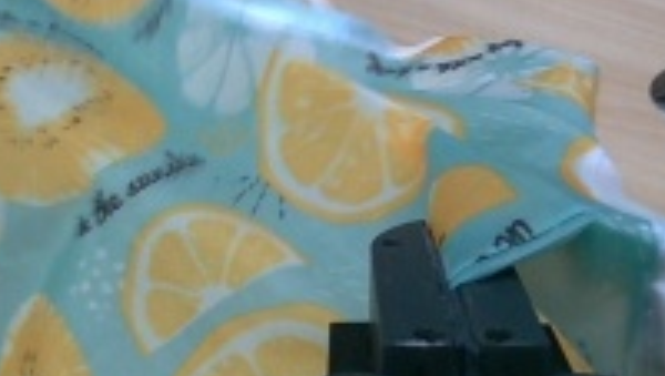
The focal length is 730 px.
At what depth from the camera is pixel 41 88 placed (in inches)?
9.00

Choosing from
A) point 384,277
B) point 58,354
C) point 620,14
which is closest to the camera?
point 384,277

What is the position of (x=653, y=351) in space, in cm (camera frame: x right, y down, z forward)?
(5.0, 2.5, 10.8)

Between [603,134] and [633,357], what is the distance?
226 millimetres

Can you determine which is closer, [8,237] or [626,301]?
[626,301]

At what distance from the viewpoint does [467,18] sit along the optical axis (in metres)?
0.391

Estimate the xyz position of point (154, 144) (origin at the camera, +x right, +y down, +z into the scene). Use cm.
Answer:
(-5.0, -1.2, 20.9)

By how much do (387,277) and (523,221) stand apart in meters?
0.024

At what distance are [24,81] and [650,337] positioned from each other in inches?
7.77

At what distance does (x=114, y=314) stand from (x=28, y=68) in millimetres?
91

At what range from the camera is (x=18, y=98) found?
228mm

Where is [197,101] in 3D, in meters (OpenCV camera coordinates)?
(-0.038, -0.024, 0.208)

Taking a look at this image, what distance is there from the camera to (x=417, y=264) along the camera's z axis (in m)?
0.097

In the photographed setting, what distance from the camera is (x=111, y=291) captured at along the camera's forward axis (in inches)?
7.57

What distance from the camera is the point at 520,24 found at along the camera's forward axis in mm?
383

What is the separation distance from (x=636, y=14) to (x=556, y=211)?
1.046 ft

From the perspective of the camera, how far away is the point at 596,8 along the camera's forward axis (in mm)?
387

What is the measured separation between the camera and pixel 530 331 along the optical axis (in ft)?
0.260

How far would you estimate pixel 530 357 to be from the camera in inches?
3.00

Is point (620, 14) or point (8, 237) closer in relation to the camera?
point (8, 237)

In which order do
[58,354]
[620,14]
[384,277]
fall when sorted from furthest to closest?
[620,14] > [58,354] > [384,277]

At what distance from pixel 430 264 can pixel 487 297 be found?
0.037 ft

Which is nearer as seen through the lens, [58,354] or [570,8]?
[58,354]
